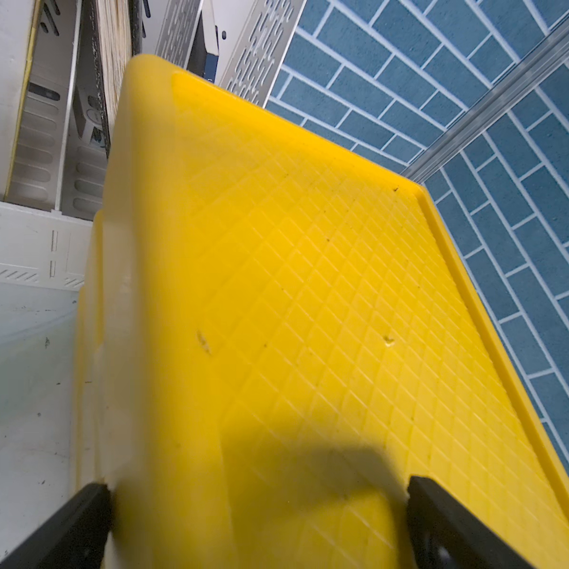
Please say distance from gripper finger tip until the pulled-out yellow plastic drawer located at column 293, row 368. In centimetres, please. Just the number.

3.5

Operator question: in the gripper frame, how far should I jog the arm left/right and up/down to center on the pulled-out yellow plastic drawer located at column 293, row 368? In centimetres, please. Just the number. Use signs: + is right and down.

[1.1, -3.0]

